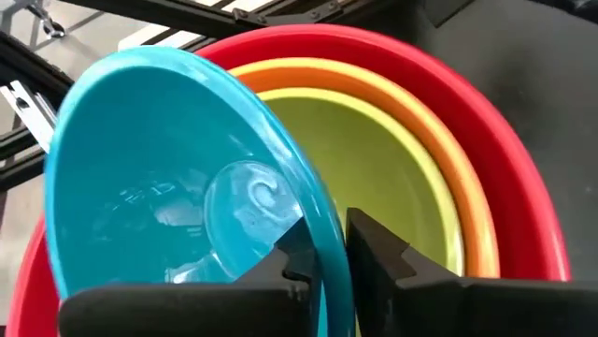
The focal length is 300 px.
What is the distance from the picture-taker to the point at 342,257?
80 mm

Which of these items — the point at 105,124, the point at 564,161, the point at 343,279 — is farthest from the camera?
the point at 564,161

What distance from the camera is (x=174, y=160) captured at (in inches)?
5.90

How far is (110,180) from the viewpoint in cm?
14.9

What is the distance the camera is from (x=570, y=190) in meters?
0.224

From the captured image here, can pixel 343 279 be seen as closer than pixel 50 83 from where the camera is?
Yes

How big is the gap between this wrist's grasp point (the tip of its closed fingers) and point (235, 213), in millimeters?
60

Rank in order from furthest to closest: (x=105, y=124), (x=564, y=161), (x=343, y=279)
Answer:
(x=564, y=161), (x=105, y=124), (x=343, y=279)

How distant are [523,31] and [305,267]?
14.46 inches

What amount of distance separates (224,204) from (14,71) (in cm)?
27.0

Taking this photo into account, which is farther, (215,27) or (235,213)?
(215,27)

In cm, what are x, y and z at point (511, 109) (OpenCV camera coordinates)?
(19.1, -5.4, 27.0)

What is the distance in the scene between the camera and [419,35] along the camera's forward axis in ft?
1.131

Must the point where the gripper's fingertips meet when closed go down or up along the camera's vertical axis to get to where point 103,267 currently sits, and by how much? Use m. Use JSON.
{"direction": "down", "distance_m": 0.030}

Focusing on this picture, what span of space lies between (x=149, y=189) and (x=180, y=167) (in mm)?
22

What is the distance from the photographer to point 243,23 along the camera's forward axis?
0.307 meters

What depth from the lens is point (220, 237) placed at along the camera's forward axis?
0.513 ft

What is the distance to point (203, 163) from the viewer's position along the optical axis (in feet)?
0.489

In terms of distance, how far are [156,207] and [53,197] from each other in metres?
0.044

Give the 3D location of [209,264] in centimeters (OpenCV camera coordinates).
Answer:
(-4.7, 4.9, 15.8)

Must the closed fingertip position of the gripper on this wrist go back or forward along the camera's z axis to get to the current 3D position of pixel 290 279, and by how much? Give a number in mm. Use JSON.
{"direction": "back", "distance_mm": 50}

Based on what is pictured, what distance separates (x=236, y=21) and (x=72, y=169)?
228 mm

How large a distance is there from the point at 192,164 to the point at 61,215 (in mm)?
65

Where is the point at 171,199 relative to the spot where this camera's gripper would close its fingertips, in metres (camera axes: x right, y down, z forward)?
(-0.078, -0.003, 0.050)

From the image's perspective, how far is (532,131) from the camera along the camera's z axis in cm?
25.5

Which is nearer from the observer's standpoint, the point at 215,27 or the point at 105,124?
the point at 105,124

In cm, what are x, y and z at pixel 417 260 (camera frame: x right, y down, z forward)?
(2.6, 2.0, 6.7)
